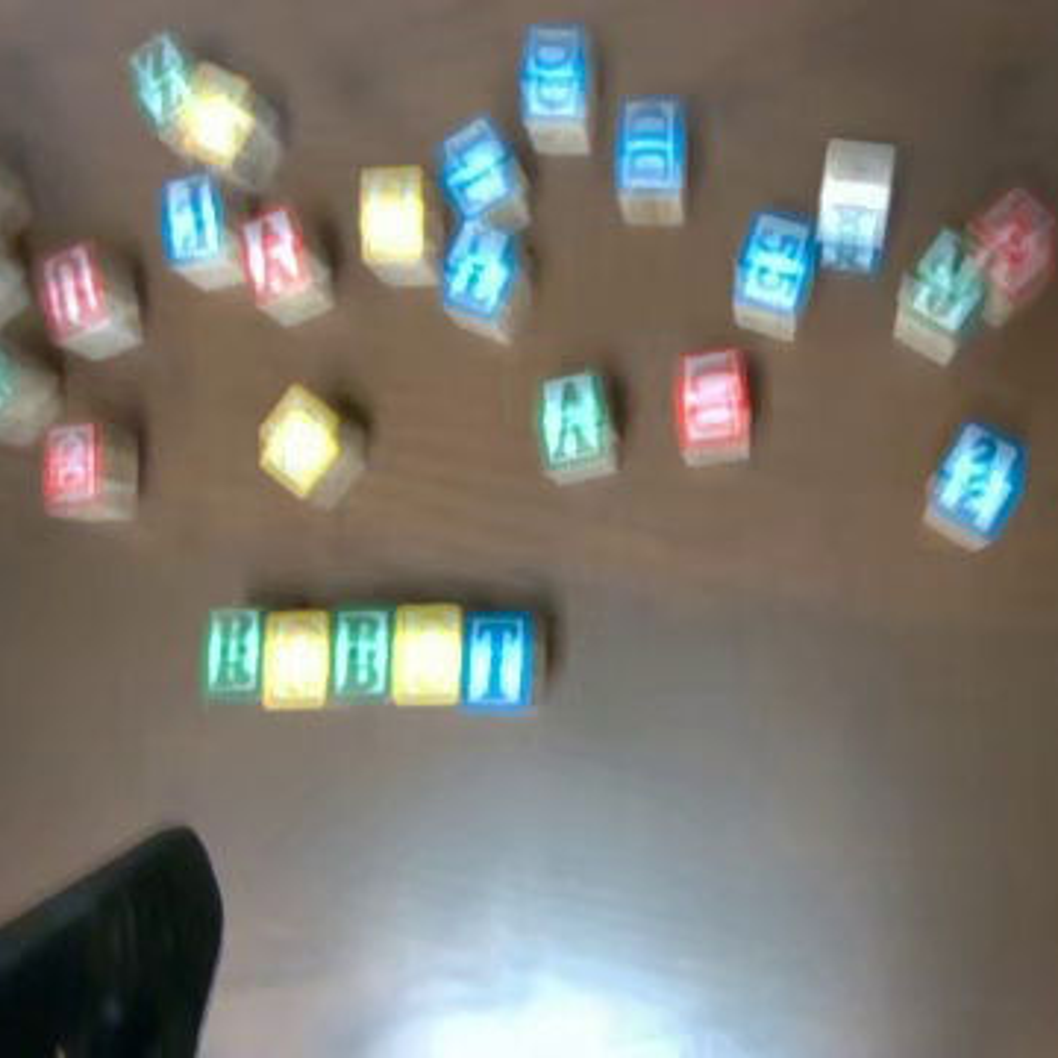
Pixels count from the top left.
What's the minimum gripper opening that fits around the blue block at (498, 633)? No need to be exact.
=> Roughly 3 centimeters
The cube at (977, 486): how wide? No need to be exact.
=> Roughly 3 centimeters
How much does the cube at (977, 486) measure along its longest side? No need to be exact.
=> Roughly 5 centimeters
If I drew a straight line from the blue block at (498, 633) to the cube at (977, 486), how long would it be? No need to be exact.
=> Roughly 21 centimeters
